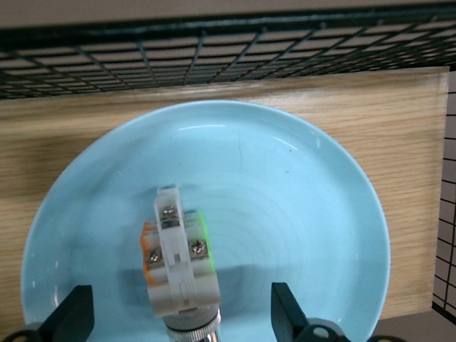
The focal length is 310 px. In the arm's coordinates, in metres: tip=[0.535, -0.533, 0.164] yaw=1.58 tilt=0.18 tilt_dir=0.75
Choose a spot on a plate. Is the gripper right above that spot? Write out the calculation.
Plate: at (290, 204)
Spot straight below the gripper: (183, 291)
Gap right in the picture ≈ 0.059 m
Gap up in the picture ≈ 0.042 m
Picture right, in the arm's axes = (cos(yaw), sin(yaw)) = (cos(1.58), sin(1.58)) = (-0.009, 1.000)
Picture up, in the arm's axes = (-sin(yaw), cos(yaw)) = (-1.000, -0.009)
Move = gap right × picture right + gap up × picture up = 0.059 × (-0.009, 1.000) + 0.042 × (-1.000, -0.009) = (-0.043, 0.059) m
Goal = tip + move = (0.535, -0.533) + (-0.043, 0.059) = (0.492, -0.474) m
Length of the move = √((-0.043)² + 0.059²) = 0.073 m
Lined up (within 0.02 m)? 0.073 ≥ 0.02, so no
